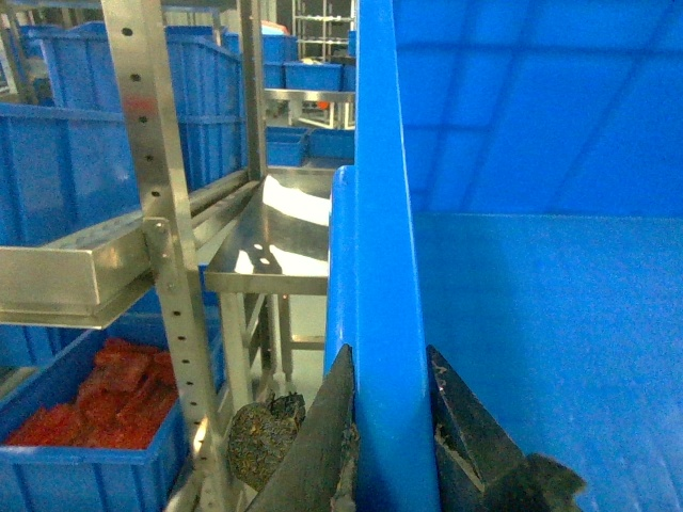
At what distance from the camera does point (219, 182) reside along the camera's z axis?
101.4cm

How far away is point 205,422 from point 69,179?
46.8cm

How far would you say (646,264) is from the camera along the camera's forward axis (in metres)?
0.297

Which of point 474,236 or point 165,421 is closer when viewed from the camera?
point 474,236

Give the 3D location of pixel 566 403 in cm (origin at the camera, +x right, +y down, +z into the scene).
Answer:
(12.0, 7.7, 24.3)

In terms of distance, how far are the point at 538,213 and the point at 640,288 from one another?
0.269 feet

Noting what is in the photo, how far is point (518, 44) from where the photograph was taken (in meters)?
0.203

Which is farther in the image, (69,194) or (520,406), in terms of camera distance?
(69,194)

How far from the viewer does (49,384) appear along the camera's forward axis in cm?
97.2

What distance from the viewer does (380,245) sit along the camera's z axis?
104 millimetres

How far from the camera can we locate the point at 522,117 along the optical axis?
0.238m

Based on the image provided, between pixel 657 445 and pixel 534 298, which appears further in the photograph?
pixel 534 298

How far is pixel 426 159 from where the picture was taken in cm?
27.1

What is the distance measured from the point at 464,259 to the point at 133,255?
1.548ft

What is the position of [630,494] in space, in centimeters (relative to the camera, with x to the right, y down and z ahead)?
(13.6, 11.2, 21.3)

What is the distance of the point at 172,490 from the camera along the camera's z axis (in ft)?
2.726

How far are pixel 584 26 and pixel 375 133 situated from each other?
5.50 inches

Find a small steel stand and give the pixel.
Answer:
(267, 251)
